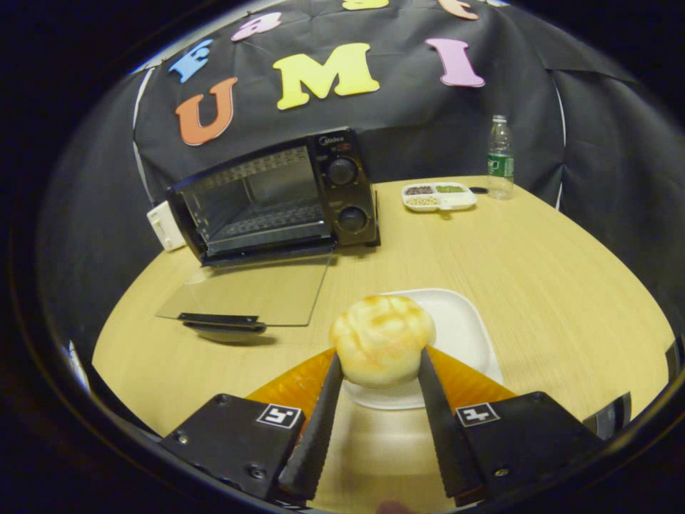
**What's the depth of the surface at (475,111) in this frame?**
528 millimeters

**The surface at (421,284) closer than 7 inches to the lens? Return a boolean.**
false

